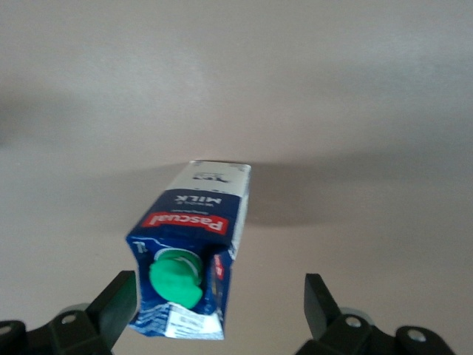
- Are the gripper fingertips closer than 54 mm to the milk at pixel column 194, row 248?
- Yep.
